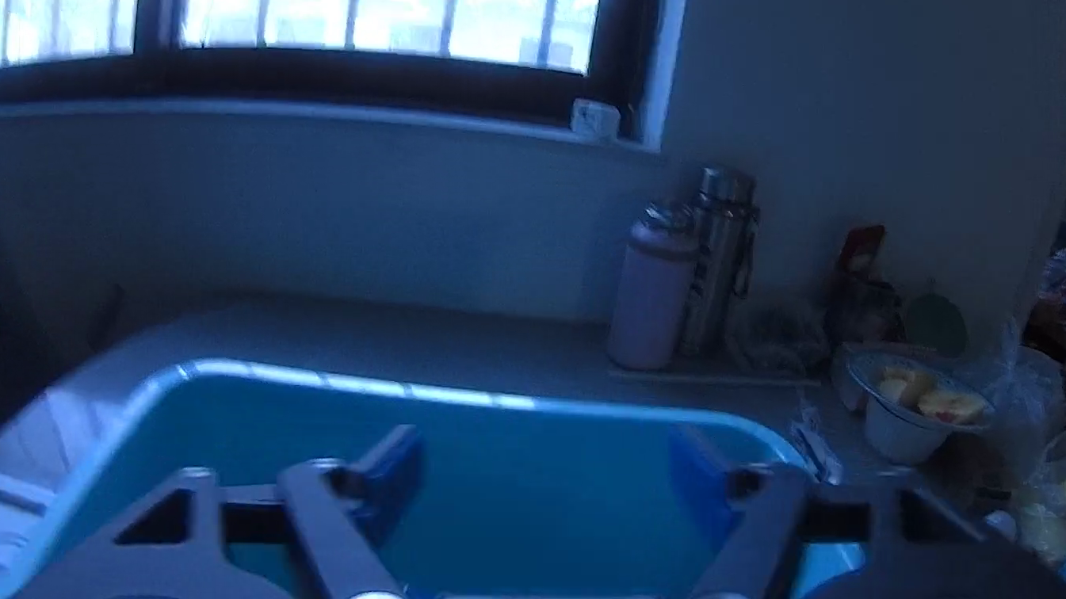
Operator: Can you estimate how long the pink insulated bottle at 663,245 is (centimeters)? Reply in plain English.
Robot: Approximately 17.9 centimeters.
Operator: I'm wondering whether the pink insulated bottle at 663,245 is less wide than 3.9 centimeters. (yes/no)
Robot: no
